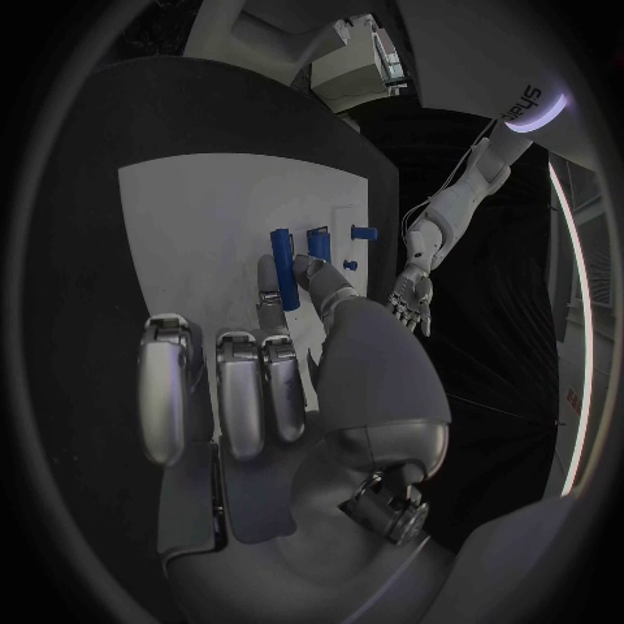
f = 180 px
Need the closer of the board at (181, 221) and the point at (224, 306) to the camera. The nearer one is the board at (181, 221).
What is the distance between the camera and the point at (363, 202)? Estimated at 12.4 inches.
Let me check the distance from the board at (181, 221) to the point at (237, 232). Looks like 1.8 inches.
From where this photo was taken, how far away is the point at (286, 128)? I'd say 5.8 inches.
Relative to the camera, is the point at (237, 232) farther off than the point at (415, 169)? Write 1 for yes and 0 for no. 0
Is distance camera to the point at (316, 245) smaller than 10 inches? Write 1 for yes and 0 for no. 1
